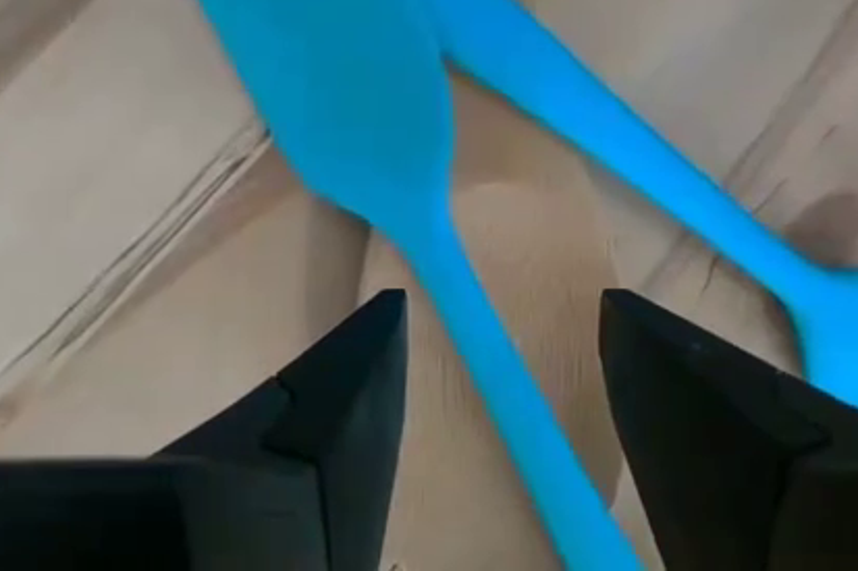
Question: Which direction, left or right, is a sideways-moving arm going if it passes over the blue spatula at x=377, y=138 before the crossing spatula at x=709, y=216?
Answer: right

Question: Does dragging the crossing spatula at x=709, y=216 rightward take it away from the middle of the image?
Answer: yes

